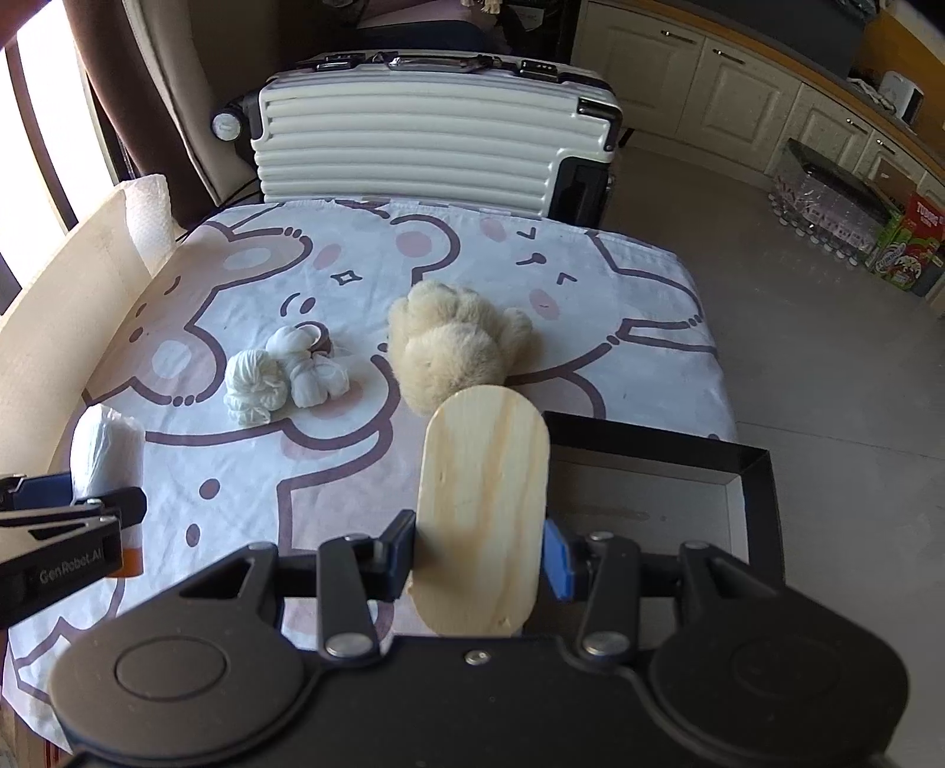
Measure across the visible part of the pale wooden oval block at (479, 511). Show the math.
Actual size ≈ 4.4 cm
Edge pixels: (417, 505), (544, 518)
Size in the image = √((544 - 417)² + (518 - 505)²) = 128 px
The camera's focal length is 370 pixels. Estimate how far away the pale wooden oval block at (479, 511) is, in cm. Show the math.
Distance from the camera = focal length · actual size / size in the image = 370 · 4.4 / 128 = 12.7 cm
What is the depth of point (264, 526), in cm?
26.3
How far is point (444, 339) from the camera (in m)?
0.290
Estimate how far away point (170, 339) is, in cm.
34.0
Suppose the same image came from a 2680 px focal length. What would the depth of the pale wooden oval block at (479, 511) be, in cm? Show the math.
Distance from the camera = focal length · actual size / size in the image = 2680 · 4.4 / 128 = 92.1 cm
